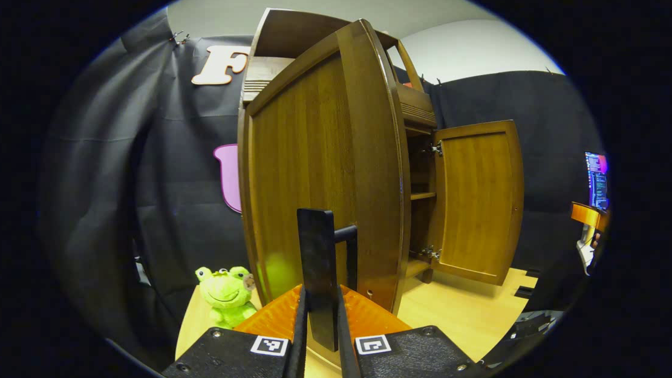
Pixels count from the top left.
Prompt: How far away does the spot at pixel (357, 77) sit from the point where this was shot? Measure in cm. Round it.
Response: Depth: 12 cm.

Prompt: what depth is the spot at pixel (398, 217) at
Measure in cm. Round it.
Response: About 11 cm from the camera.

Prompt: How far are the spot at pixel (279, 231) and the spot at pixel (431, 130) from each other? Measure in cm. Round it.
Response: Estimated: 55 cm.

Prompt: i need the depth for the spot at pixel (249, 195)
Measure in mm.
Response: Roughly 298 mm from the viewpoint.

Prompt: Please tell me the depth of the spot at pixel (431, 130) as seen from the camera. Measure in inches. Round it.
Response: About 21 in.

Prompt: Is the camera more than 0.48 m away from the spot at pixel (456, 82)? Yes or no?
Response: Yes

